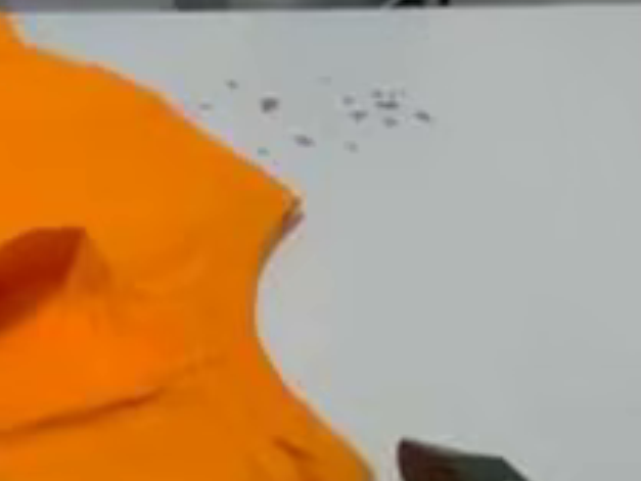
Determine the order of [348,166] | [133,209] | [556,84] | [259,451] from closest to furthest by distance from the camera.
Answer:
[259,451] → [133,209] → [348,166] → [556,84]

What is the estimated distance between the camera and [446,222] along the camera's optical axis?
1.240 ft

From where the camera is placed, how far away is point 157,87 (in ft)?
1.565

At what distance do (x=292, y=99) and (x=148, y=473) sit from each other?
0.854 feet

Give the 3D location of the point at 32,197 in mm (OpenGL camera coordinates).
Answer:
(-109, 16, -366)

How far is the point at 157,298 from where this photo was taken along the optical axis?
31.2 centimetres

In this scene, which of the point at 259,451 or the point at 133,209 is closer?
the point at 259,451

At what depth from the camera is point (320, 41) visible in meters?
0.548

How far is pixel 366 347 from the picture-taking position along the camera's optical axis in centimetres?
30.6

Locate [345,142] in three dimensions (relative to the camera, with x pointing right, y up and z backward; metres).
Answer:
(0.008, 0.042, -0.436)

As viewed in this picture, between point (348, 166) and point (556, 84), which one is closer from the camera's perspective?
point (348, 166)

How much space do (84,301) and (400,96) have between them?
23.1 cm

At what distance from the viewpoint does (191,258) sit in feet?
1.102

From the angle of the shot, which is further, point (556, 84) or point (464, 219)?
point (556, 84)

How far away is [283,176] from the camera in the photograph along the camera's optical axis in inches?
15.83

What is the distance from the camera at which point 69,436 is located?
0.257m

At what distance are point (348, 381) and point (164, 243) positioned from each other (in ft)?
0.289

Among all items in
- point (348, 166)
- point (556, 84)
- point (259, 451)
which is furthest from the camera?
point (556, 84)

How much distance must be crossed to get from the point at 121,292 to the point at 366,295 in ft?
0.260

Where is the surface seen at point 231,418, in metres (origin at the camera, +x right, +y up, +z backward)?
(-0.025, -0.047, -0.267)

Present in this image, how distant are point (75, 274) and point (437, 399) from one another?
0.113 m

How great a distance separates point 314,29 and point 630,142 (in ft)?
0.632

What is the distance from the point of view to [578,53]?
55.1cm
